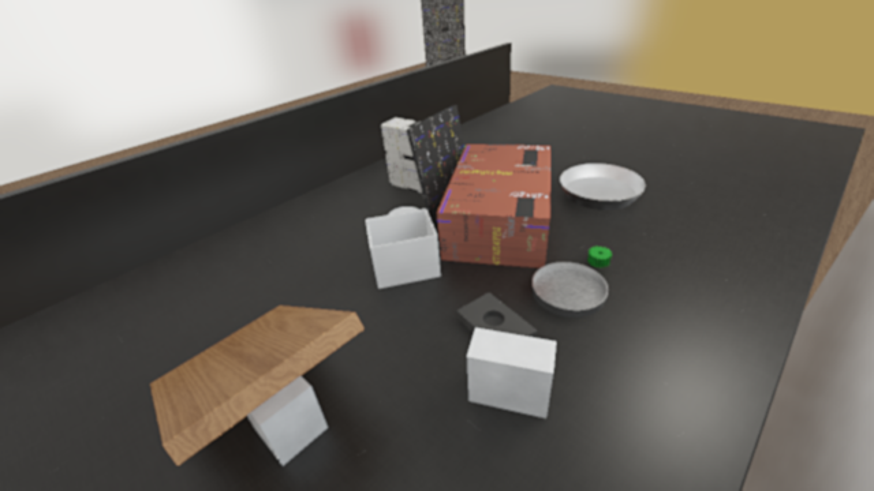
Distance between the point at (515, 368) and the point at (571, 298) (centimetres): 19 cm
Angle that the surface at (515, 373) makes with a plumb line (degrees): 1 deg
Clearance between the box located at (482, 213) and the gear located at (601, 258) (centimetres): 6 cm
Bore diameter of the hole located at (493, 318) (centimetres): 3 cm
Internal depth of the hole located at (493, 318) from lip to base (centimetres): 1 cm
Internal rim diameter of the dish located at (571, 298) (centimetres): 9 cm
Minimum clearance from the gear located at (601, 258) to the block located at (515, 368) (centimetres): 22 cm
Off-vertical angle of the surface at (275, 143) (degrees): 0 deg
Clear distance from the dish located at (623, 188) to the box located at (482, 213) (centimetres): 2 cm
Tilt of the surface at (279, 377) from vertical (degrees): 30 deg
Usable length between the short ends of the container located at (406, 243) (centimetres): 9 cm
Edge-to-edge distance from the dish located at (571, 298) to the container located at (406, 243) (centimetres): 13 cm
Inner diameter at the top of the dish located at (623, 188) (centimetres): 14 cm
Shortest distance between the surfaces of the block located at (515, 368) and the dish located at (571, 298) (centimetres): 10 cm
